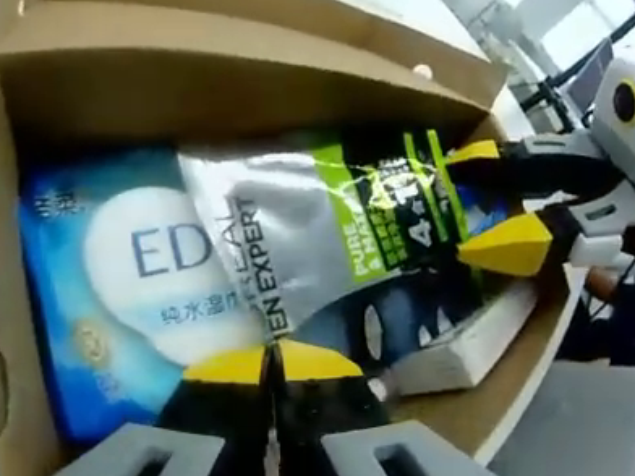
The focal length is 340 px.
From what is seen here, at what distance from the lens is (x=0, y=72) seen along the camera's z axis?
0.173 ft

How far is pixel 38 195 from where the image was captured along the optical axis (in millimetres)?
91

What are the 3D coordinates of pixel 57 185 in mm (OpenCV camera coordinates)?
(-94, -16, 97)

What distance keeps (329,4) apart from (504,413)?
12.44 inches

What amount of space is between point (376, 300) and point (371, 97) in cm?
9.3

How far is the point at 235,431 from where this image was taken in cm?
6.3

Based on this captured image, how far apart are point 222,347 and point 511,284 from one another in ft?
0.592

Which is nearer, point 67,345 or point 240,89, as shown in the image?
point 67,345

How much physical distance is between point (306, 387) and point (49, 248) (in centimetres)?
9.4

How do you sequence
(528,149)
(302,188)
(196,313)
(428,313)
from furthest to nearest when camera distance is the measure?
1. (528,149)
2. (428,313)
3. (302,188)
4. (196,313)

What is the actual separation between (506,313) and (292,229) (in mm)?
139

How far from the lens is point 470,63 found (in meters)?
0.238

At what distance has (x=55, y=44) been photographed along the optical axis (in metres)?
0.060

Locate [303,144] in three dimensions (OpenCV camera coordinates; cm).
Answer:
(-0.6, -4.3, 15.4)

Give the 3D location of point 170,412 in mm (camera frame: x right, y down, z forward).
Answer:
(-31, 40, 64)

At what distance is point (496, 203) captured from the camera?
215 millimetres

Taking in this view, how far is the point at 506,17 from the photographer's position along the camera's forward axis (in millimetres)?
3384

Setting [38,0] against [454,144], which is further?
[454,144]

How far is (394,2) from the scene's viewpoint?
50.4 cm

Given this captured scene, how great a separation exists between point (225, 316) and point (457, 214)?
5.66 inches

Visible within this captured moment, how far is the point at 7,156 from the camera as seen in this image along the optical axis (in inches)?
2.63

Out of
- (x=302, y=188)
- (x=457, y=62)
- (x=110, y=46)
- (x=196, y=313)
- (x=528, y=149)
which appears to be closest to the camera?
(x=110, y=46)

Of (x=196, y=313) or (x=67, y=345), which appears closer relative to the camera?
(x=67, y=345)
